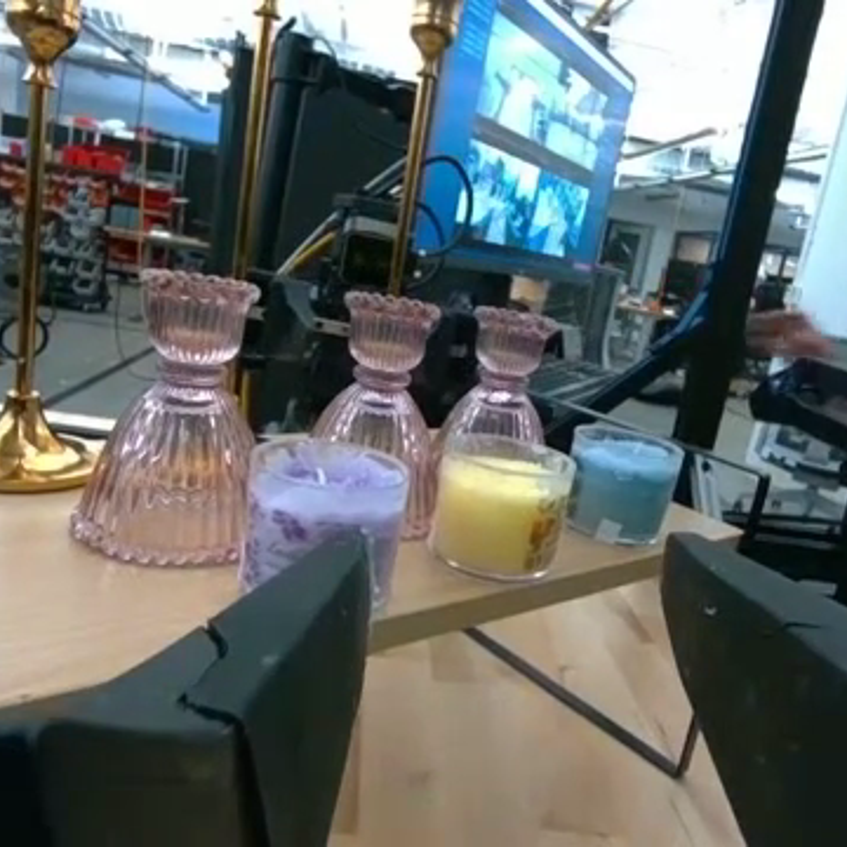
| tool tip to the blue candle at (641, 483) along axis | 241 mm. |
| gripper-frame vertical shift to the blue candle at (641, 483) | 94 mm down. |
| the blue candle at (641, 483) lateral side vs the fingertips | Right. |
